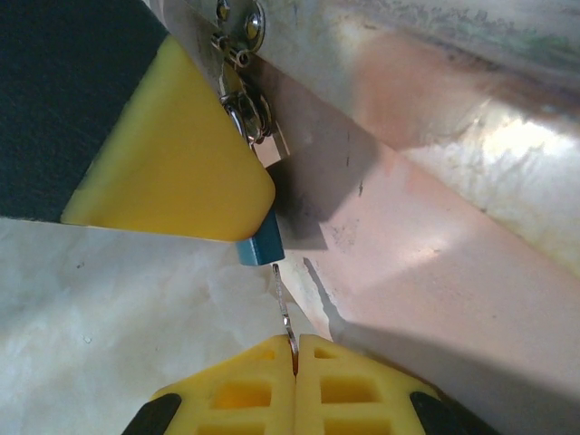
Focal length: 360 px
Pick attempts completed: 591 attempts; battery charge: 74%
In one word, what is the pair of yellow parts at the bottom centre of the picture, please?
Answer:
Gripper
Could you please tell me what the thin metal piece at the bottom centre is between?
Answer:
The end of the thin metal piece is between the tips of the two yellow gripper fingers.
What is the true 3D distance from the point near (261,246) to pixel (130,236)? I need it in cm. Answer in JSON.
Answer:
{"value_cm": 18.8}
Roughly how much farther back than the point near (261,246) is pixel (14,250)? I need it in cm. Answer in JSON.
Answer:
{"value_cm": 17.9}
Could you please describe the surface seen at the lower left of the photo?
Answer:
It is a pale, whitish surface with a few small marks on it.
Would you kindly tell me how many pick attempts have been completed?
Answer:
591 attempts have been completed.
Along the viewing direction, how far away is pixel (169,311)? I need it in cm. Answer in JSON.
Answer:
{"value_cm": 20.3}
